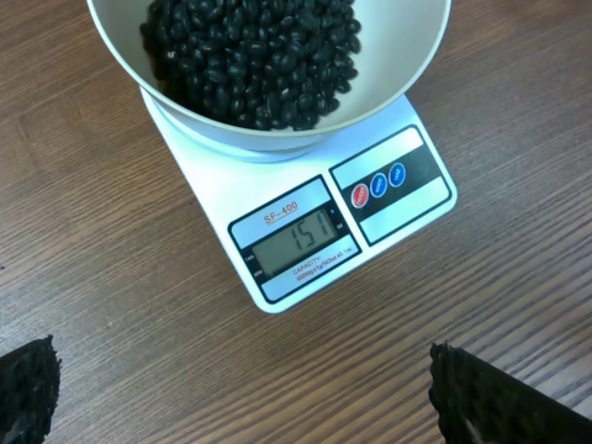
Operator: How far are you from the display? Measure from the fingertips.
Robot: ~15.3 centimeters
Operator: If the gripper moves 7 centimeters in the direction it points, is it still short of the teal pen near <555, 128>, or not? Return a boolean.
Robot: teal pen not found
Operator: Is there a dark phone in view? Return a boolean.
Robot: false
